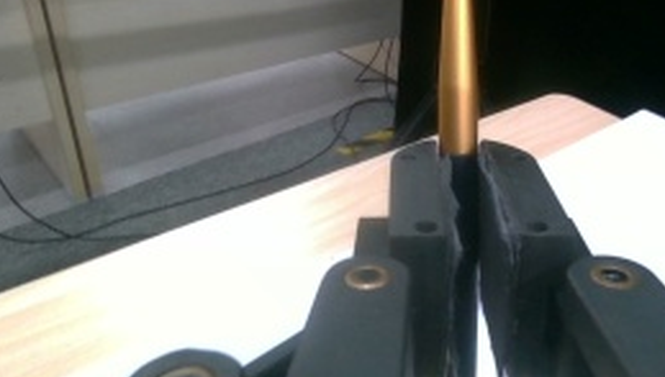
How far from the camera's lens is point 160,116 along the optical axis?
5.318 feet

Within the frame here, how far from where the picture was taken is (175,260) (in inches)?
15.01

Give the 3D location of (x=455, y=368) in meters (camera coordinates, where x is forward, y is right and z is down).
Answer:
(0.093, 0.021, 0.030)

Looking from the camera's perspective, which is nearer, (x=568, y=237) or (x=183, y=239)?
(x=568, y=237)

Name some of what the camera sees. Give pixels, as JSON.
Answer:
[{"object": "gold-tipped brush", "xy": [455, 39]}]

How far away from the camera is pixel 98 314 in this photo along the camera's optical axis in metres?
0.341

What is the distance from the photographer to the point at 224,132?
5.817ft

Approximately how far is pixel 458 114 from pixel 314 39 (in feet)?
5.433

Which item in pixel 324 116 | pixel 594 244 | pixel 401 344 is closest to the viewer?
pixel 401 344

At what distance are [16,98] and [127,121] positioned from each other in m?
0.328

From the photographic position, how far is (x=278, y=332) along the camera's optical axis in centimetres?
30.4

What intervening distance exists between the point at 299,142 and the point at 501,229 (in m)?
1.750

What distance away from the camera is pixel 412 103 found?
1485 millimetres

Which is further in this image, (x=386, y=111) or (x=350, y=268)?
(x=386, y=111)

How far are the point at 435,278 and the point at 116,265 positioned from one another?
33.7 centimetres

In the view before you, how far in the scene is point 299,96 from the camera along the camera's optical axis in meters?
1.938

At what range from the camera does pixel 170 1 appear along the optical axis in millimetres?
1355

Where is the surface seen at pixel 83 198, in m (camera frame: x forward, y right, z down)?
(1.473, -0.609, 0.022)
